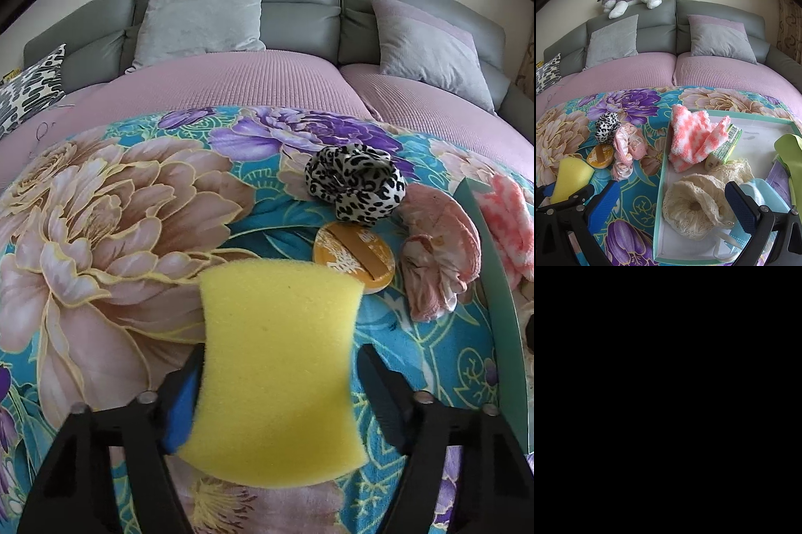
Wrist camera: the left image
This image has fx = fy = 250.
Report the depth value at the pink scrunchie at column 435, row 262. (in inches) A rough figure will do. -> The pink scrunchie at column 435, row 262 is at a depth of 5 in.
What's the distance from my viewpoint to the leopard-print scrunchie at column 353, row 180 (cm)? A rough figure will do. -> The range from the camera to the leopard-print scrunchie at column 353, row 180 is 13 cm.
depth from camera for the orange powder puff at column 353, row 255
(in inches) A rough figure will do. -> Seen from the camera, the orange powder puff at column 353, row 255 lies at a depth of 5 in.
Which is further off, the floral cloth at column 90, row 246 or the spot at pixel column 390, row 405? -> Ranking the floral cloth at column 90, row 246 and the spot at pixel column 390, row 405 by depth, the farther comes out as the floral cloth at column 90, row 246.
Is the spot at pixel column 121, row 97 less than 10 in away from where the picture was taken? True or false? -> false
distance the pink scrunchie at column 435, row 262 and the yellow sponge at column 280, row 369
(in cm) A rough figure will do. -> A string stretched from the pink scrunchie at column 435, row 262 to the yellow sponge at column 280, row 369 would measure 10 cm.
